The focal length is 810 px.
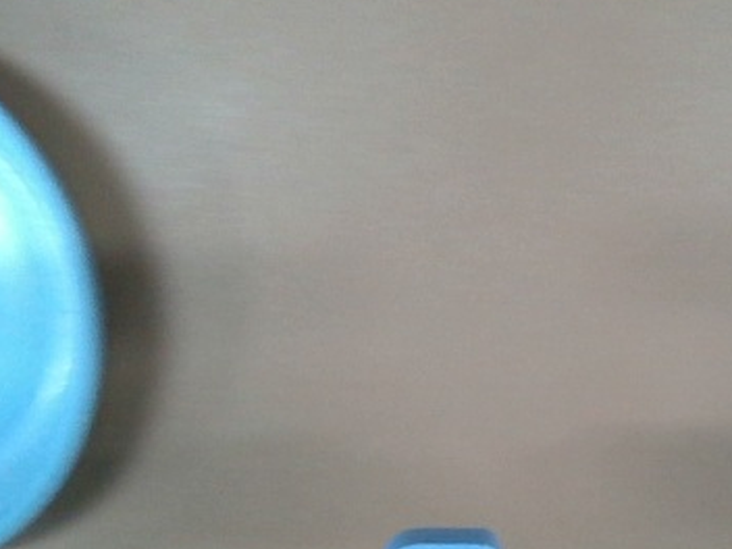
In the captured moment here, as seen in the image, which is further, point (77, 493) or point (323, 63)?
point (77, 493)

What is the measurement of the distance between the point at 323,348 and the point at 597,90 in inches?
5.04

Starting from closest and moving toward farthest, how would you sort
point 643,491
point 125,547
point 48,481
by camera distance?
point 643,491 < point 48,481 < point 125,547

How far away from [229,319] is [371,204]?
0.066 m

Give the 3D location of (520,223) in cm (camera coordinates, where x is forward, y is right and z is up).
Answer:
(26.9, 5.2, 1.7)

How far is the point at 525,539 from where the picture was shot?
0.280 meters

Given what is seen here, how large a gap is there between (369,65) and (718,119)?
0.115m

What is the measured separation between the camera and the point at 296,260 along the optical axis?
28.8cm

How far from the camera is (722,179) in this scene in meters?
0.252

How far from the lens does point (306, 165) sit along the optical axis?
0.284m

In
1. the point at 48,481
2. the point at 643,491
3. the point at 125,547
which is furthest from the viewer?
the point at 125,547

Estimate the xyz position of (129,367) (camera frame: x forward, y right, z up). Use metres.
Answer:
(0.308, -0.085, -0.034)

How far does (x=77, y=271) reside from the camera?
0.912 ft

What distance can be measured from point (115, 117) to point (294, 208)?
0.070 metres

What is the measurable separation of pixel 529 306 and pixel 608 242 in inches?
1.35

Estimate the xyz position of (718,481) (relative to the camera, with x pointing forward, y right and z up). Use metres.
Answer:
(0.262, 0.122, -0.072)

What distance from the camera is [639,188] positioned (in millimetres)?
258

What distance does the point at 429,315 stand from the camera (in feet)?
0.917

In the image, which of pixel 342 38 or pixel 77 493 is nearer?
pixel 342 38

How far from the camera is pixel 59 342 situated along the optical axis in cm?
30.5

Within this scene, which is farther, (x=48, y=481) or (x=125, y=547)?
(x=125, y=547)

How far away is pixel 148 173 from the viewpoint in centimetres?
29.8

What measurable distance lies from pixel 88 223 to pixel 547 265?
163mm
